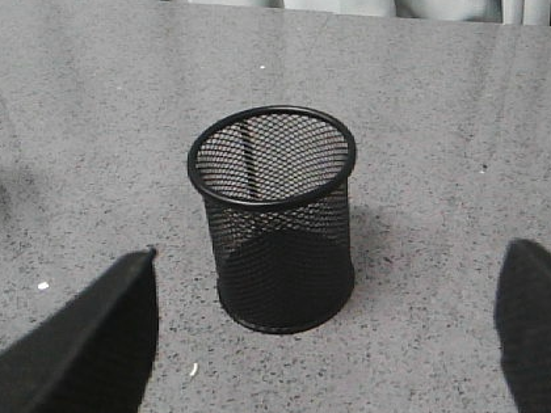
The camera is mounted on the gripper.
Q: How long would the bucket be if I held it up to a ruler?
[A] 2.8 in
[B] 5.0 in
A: [B] 5.0 in
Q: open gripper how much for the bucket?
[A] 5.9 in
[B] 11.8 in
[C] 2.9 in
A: [C] 2.9 in
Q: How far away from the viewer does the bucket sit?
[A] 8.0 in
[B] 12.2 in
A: [B] 12.2 in
